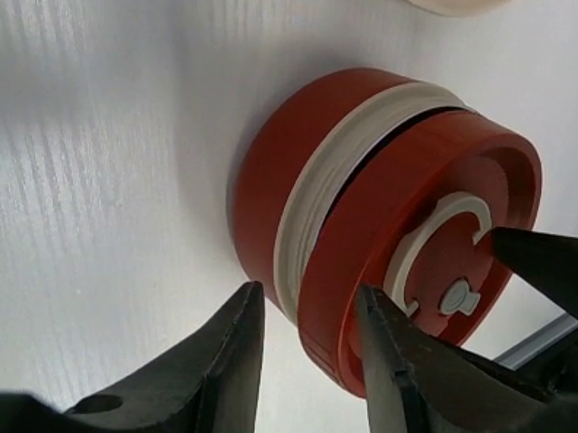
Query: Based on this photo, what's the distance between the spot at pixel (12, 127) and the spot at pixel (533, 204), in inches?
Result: 7.6 in
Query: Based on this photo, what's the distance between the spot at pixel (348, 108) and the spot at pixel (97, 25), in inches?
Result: 3.4 in
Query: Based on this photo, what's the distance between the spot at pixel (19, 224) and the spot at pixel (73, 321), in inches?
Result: 1.8 in
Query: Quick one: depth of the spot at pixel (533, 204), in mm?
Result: 230 mm
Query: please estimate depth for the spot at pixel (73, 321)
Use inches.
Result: 8.5 in
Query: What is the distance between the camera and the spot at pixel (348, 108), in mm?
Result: 207 mm
